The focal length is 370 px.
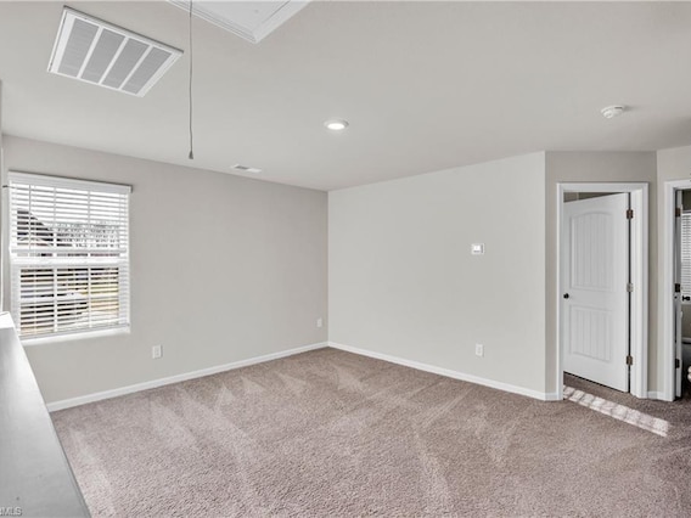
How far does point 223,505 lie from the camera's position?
2121 millimetres

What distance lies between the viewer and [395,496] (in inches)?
84.8

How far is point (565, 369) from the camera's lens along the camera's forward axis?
14.3 feet

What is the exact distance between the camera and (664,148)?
337 centimetres

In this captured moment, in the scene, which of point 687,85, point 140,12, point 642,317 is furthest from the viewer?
point 642,317

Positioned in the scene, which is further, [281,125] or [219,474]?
[281,125]

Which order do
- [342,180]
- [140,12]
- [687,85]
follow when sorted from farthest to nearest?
[342,180], [687,85], [140,12]

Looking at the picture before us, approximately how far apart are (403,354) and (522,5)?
13.0 feet

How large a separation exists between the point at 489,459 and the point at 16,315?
401 centimetres

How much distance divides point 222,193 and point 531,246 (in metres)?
3.53

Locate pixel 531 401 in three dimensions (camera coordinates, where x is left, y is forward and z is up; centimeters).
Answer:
(-177, 347, -136)

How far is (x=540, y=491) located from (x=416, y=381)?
199 centimetres

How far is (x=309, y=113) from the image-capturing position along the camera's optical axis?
2.67m

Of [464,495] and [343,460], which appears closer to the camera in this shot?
[464,495]

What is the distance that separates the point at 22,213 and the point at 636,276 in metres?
5.68

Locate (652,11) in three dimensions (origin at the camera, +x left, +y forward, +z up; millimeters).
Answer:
(-1279, 1499, 1030)

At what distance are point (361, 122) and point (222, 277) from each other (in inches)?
107

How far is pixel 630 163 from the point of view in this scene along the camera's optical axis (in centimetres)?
347

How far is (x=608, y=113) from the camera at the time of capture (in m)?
2.51

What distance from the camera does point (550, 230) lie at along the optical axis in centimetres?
352

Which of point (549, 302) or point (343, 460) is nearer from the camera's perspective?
point (343, 460)

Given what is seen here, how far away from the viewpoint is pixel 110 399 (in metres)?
3.68

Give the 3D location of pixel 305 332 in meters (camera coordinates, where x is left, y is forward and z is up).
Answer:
(0.57, 5.47, -1.08)
